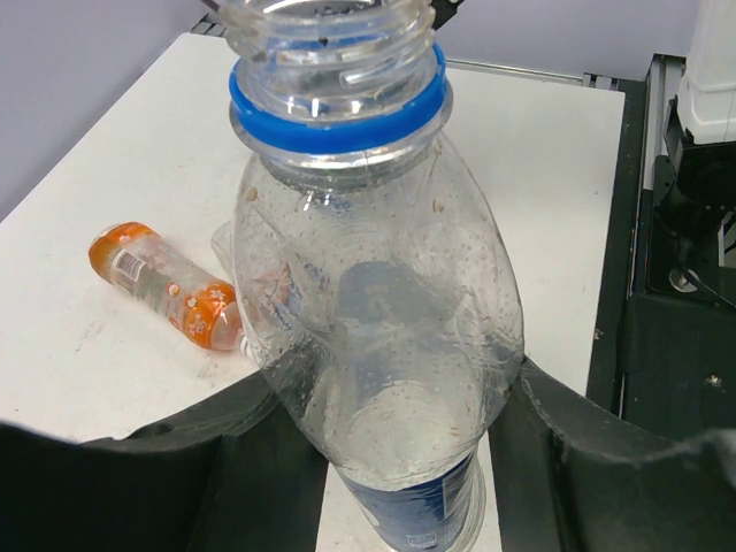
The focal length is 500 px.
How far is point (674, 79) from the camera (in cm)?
68.5
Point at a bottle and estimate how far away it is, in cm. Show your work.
Location: (139, 265)
Opposite edges: (154, 311), (189, 261)
Size in pixels = √((189 − 154)² + (311 − 261)²) = 61 px
Physical size ≈ 5.7 cm
Depth = focal length × physical size / size in pixels = 500 × 5.7 / 61 = 46.7 cm
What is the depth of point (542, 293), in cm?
51.1
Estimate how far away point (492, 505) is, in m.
0.40
